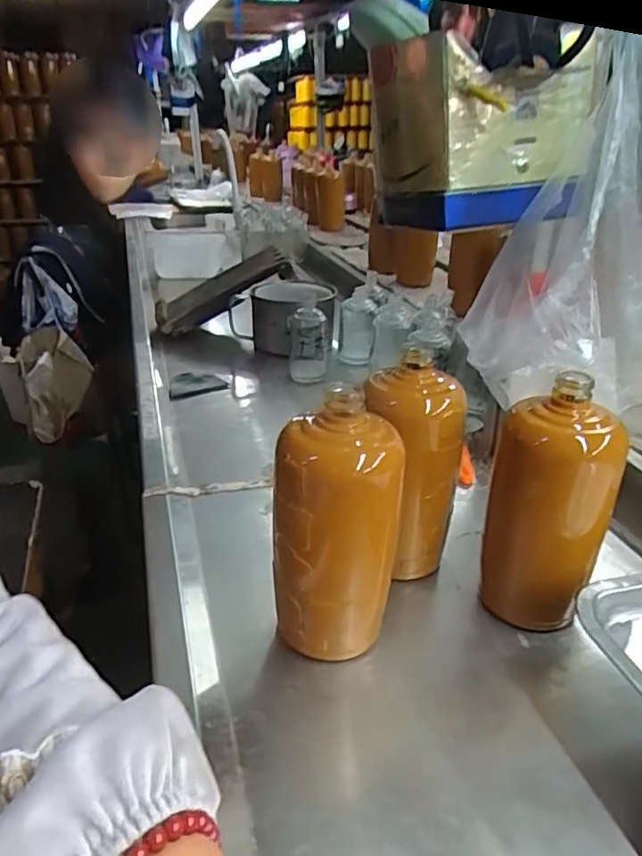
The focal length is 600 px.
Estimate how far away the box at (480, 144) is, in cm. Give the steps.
Endpoints: (372, 109), (590, 109)
Physical size: about 18.4 cm
Apparent size = 590 - 372 = 218 px
Distance = focal length * physical size / apparent size = 600 * 18.4 / 218 = 50.6 cm
